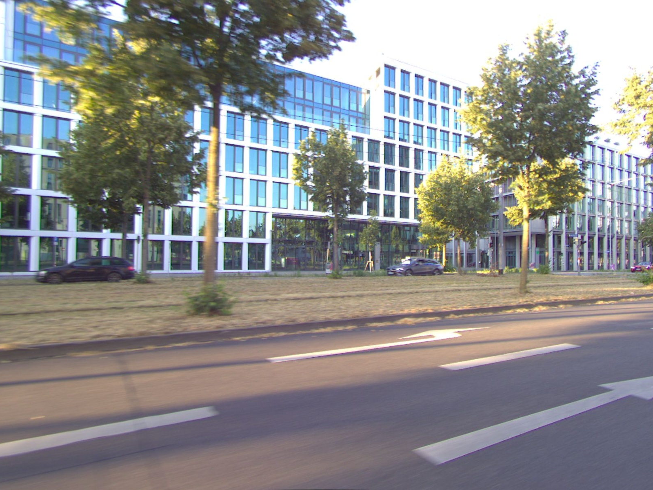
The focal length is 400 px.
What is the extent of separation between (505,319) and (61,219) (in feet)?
127

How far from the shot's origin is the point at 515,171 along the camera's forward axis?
12.0 metres

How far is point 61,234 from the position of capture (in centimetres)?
3576

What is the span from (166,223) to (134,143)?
24755mm

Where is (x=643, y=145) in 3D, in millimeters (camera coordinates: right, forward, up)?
(14420, 18352, 4365)

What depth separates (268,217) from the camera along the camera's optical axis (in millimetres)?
45562

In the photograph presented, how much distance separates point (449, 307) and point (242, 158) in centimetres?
3816

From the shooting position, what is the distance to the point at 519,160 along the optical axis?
12.6 meters

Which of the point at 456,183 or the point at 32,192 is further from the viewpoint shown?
the point at 32,192

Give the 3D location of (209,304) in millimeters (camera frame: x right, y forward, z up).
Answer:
(-2283, 7795, -1103)

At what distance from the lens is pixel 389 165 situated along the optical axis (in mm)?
54767

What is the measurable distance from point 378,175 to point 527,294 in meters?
43.1

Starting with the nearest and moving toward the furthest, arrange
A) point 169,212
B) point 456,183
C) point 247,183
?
point 456,183 < point 169,212 < point 247,183

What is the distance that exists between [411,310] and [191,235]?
118 feet

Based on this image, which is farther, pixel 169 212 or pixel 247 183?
pixel 247 183

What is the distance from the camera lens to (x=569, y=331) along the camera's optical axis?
7.53 meters

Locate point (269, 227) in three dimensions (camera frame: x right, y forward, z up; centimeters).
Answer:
(-650, 4551, 196)

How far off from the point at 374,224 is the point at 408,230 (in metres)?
23.6

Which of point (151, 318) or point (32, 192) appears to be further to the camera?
point (32, 192)

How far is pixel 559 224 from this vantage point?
75943 millimetres

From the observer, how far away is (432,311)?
919 centimetres

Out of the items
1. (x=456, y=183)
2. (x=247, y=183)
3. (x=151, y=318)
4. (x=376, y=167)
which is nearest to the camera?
(x=151, y=318)

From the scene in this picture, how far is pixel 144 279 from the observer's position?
682 inches
